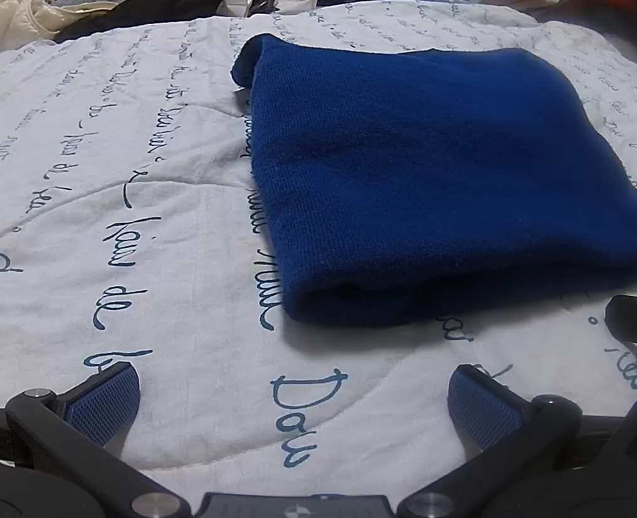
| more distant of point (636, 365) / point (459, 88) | point (459, 88) |
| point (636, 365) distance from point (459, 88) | 18.7 cm |
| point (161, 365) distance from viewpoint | 15.6 cm |
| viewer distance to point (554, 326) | 17.5 cm |
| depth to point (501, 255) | 17.0 cm |
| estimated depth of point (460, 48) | 54.8 cm |
